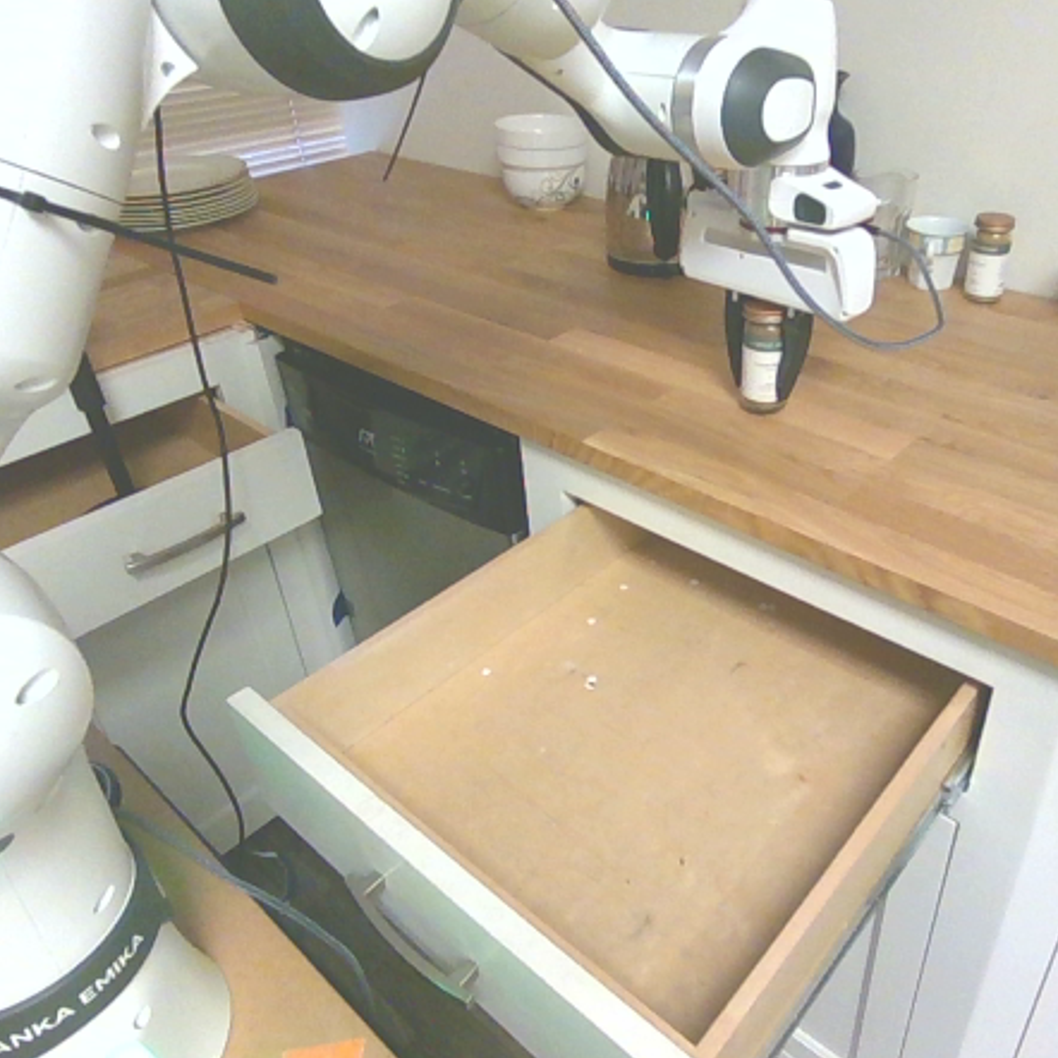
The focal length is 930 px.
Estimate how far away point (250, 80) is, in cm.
40.0
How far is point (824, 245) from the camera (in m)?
0.78
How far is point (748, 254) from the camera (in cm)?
84.6
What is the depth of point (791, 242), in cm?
80.8
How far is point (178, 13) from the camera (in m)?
0.38
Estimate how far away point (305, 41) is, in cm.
35.2
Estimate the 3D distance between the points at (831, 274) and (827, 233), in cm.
3.6
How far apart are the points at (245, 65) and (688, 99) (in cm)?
37.4
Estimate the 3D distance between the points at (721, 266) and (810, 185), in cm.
12.8
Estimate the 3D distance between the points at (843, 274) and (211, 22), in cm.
52.7
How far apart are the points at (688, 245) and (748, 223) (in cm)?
8.8
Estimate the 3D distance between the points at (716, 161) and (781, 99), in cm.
6.4
